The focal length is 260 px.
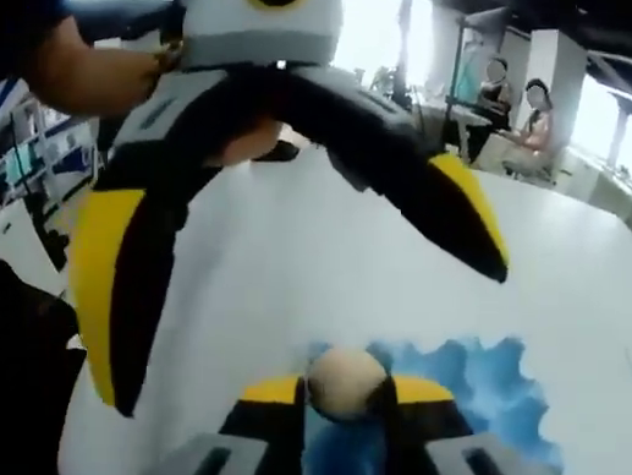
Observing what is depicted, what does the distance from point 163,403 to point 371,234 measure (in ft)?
0.830

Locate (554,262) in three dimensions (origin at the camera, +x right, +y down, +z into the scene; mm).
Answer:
(316, 27, 232)

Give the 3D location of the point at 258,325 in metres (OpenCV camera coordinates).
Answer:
(-0.045, 0.065, 0.184)

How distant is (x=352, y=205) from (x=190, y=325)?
0.777ft

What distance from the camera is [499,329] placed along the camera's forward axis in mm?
166

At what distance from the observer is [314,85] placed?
0.324 ft

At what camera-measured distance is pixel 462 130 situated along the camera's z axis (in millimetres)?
1675

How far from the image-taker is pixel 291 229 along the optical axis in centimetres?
28.4

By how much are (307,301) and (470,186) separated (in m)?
0.155

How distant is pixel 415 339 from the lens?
0.169m

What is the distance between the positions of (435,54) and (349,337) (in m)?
4.232

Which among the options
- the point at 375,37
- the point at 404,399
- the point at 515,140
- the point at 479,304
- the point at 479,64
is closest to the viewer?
the point at 404,399

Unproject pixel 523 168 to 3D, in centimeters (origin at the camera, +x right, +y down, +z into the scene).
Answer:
(154.6, -57.0, 142.4)

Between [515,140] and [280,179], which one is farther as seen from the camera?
[515,140]

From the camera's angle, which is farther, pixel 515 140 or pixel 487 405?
pixel 515 140

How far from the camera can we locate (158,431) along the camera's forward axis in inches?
4.26

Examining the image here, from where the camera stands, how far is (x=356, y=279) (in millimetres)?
221

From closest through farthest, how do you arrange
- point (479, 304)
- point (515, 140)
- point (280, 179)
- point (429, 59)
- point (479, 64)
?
1. point (479, 304)
2. point (280, 179)
3. point (479, 64)
4. point (515, 140)
5. point (429, 59)

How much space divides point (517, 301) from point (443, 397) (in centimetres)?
19.2

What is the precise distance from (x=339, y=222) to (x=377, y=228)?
44 mm

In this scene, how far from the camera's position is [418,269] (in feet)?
0.753

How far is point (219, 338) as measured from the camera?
17.3 centimetres

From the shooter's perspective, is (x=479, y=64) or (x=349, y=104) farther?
(x=479, y=64)
